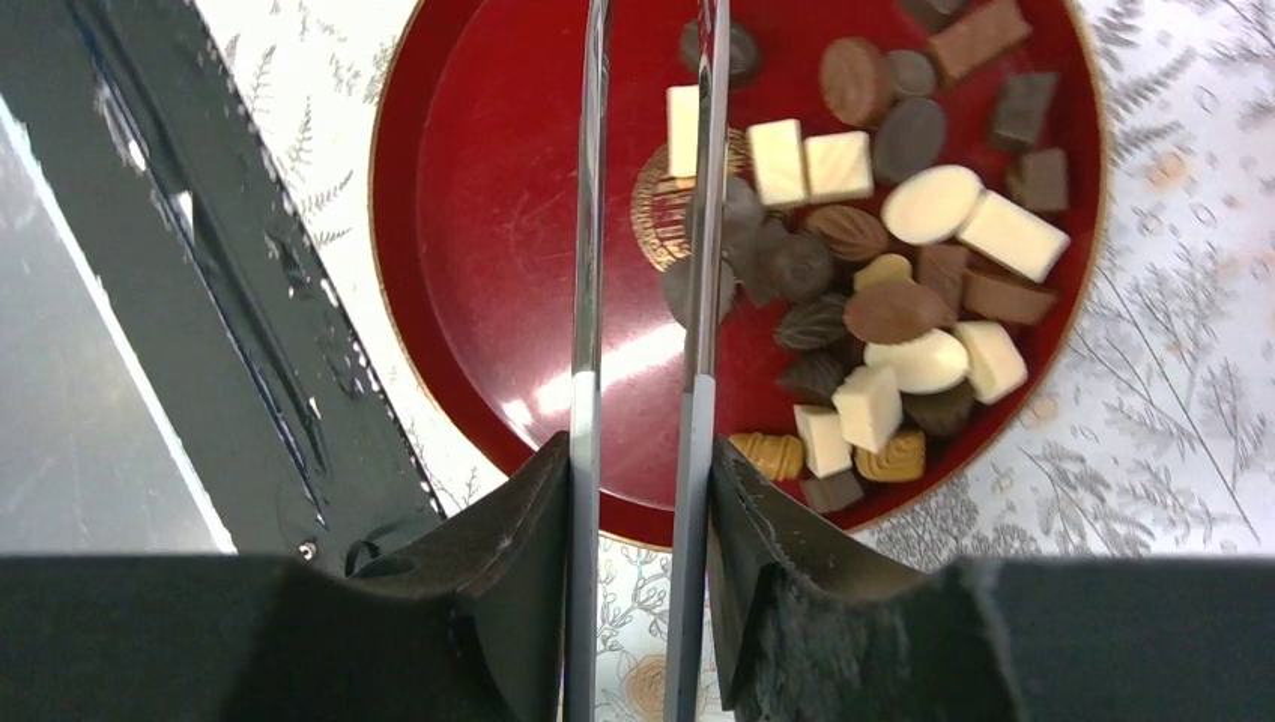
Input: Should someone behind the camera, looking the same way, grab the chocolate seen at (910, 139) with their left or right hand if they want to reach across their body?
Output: left
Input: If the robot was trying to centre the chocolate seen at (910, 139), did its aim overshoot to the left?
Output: yes
